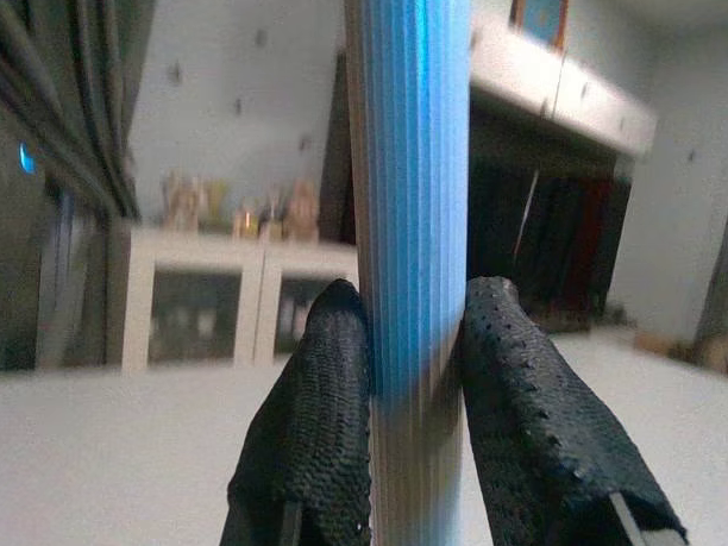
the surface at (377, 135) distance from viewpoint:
8.0cm
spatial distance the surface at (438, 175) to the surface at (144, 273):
120.1cm
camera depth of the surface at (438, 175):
8.1cm
